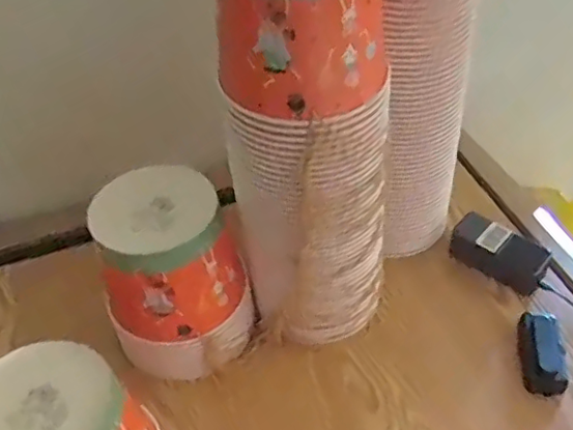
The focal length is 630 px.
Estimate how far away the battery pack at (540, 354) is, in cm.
77.0
